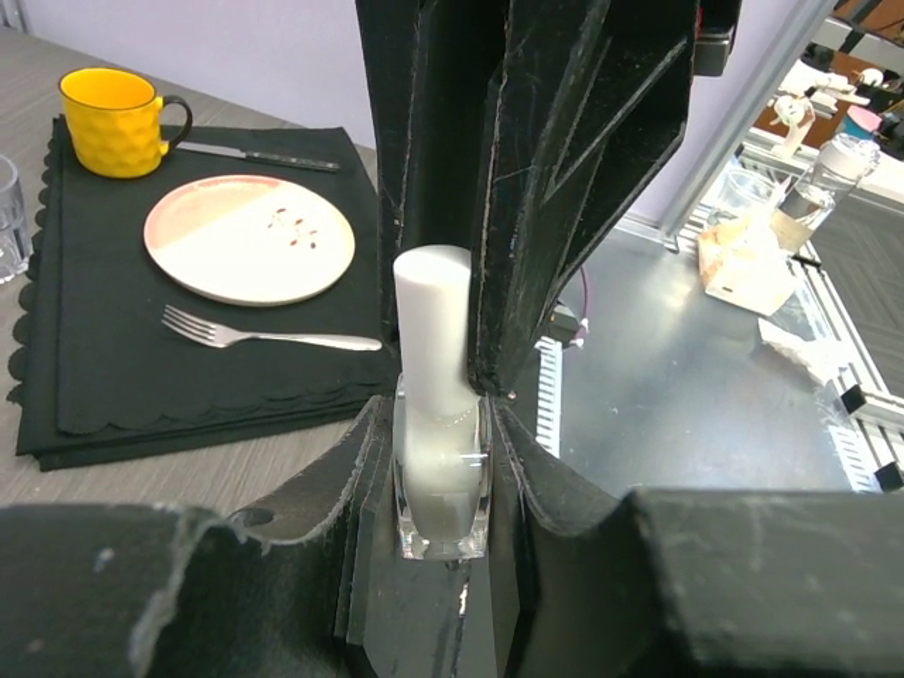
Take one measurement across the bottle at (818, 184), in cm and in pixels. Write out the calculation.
True span ≈ 6.4 cm
Edges: (805, 172), (837, 202)
Span in pixels = sqrt((837 - 805)^2 + (202 - 172)^2) = 44 px
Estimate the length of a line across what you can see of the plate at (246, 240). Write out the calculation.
True span ≈ 20.7 cm
Edges: (144, 240), (353, 240)
Span in pixels = 353 - 144 = 209 px
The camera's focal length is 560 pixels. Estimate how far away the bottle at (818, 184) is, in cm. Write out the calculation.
Depth = focal length * true span / span in pixels = 560 * 6.4 / 44 = 81.5 cm
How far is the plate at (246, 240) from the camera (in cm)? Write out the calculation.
Depth = focal length * true span / span in pixels = 560 * 20.7 / 209 = 55.5 cm
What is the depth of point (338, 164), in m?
0.725
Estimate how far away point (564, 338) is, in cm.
63.0
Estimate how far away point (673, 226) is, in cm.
85.0
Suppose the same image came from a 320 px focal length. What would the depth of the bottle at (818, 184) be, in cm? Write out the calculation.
Depth = focal length * true span / span in pixels = 320 * 6.4 / 44 = 46.5 cm
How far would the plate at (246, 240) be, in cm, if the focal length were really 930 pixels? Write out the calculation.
Depth = focal length * true span / span in pixels = 930 * 20.7 / 209 = 92.1 cm
